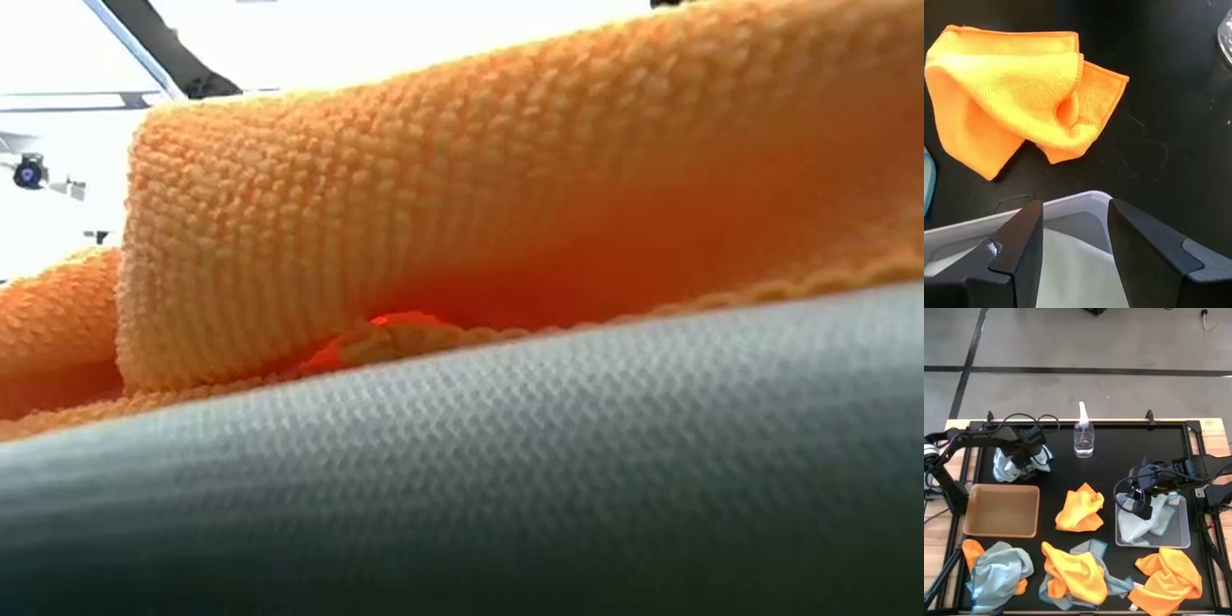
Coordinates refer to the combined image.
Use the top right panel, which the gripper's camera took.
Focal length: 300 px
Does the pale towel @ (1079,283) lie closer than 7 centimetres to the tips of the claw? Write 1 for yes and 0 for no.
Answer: 0
